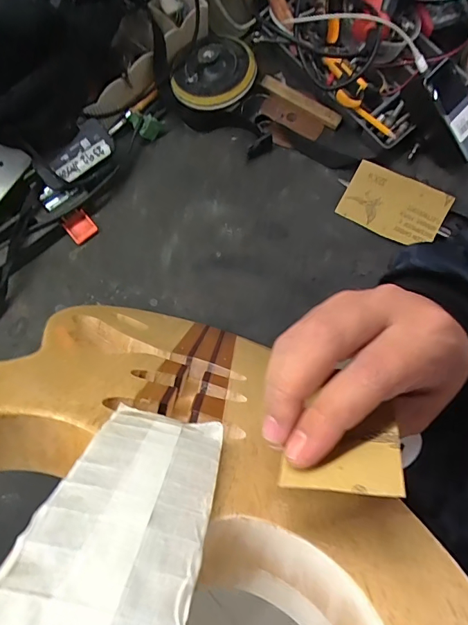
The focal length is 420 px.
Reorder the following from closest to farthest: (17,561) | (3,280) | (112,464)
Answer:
(17,561), (112,464), (3,280)

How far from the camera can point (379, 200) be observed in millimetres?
580

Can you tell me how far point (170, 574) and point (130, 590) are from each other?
0.014 m

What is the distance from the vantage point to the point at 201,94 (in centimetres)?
56.3

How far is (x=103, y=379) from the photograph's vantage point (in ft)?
0.930

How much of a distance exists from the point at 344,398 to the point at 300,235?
44.9 centimetres

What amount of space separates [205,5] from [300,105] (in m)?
0.189

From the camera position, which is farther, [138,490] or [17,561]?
[138,490]

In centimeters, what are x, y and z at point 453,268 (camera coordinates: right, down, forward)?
(12.6, -2.5, 23.8)

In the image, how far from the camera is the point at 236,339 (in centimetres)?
51.5

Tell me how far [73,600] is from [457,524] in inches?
7.43

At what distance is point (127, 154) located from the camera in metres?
0.600

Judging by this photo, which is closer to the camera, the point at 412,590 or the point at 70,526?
the point at 70,526

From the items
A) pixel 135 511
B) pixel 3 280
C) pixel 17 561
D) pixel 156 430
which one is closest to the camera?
pixel 17 561

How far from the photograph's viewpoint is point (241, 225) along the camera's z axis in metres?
0.588

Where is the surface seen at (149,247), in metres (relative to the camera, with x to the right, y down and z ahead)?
(-0.119, -0.092, 0.584)

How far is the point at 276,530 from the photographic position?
0.172 metres

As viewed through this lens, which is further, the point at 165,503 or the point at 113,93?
the point at 113,93

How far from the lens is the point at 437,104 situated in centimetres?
53.0

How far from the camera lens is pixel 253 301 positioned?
557 millimetres

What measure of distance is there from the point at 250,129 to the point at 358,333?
0.506m

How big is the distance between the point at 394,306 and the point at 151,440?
13.0 centimetres

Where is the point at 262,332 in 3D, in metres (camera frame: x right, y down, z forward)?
(0.037, 0.027, 0.544)
